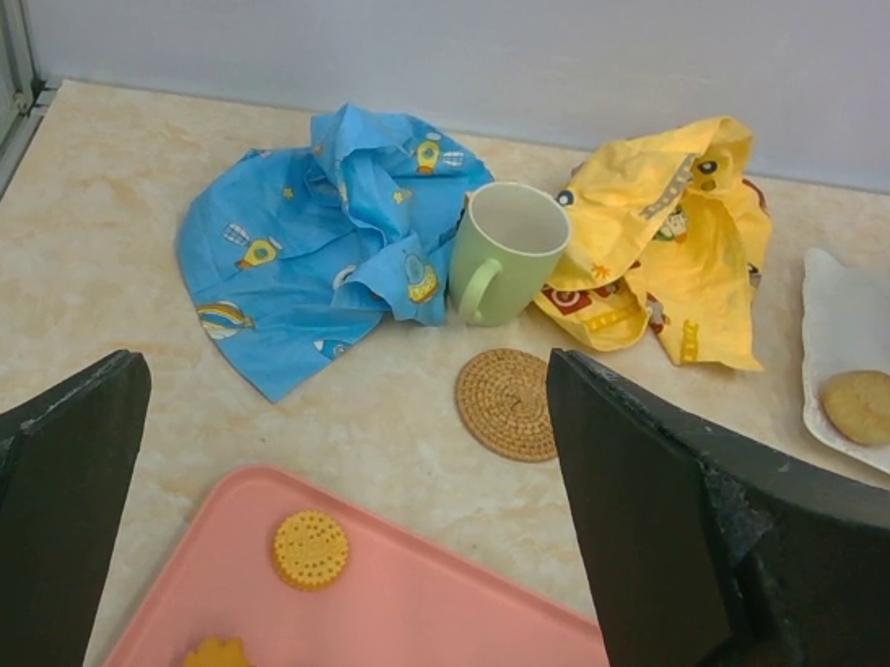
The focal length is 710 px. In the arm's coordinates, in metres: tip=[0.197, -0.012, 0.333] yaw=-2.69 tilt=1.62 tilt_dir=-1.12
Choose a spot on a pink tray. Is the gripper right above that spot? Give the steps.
Pink tray: at (417, 609)
Spot straight below the gripper: below the image
Offset right in the image ≈ 0.092 m
Offset up in the image ≈ 0.057 m
Image right, in the arm's axes = (cos(yaw), sin(yaw)) = (cos(-2.69), sin(-2.69)) = (-0.900, -0.436)
Image up, in the arm's axes = (-sin(yaw), cos(yaw)) = (0.436, -0.900)
Move = offset right × image right + offset up × image up = 0.092 × (-0.900, -0.436) + 0.057 × (0.436, -0.900) = (-0.058, -0.091) m
New position = tip + move = (0.197, -0.012) + (-0.058, -0.091) = (0.139, -0.103) m
Length of the move = √((-0.058)² + (-0.091)²) = 0.108 m
Lined up (within 0.02 m)? 0.108 ≥ 0.02, so no
